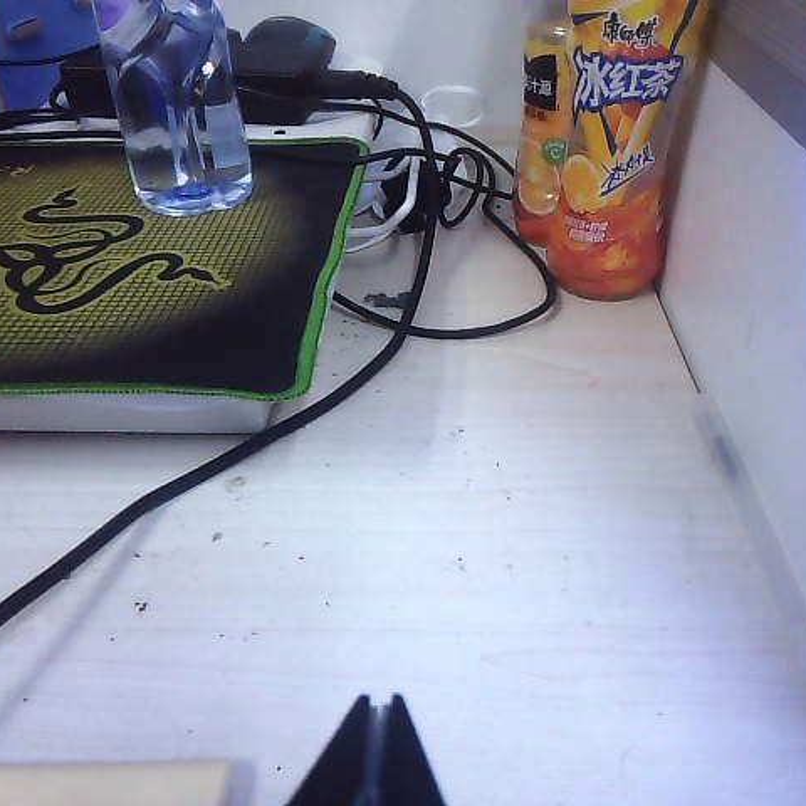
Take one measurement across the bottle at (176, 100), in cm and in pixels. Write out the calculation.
Actual size ≈ 5.3 cm
Edges: (119, 112), (234, 90)
Size in the image = √((234 − 119)² + (112 − 90)²) = 117 px
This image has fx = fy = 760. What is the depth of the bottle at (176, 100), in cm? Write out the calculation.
Distance from the camera = focal length × actual size / size in the image = 760 × 5.3 / 117 = 34.4 cm
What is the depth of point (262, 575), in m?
0.281
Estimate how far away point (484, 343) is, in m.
0.407
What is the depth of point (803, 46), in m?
0.289
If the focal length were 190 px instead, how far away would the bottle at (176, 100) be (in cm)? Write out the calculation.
Distance from the camera = focal length × actual size / size in the image = 190 × 5.3 / 117 = 8.6 cm
